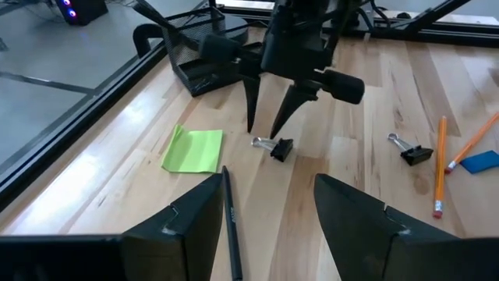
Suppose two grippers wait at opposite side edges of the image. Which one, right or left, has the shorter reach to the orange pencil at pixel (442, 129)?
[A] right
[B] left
A
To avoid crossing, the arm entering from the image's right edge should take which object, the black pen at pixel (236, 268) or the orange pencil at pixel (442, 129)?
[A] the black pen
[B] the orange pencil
B
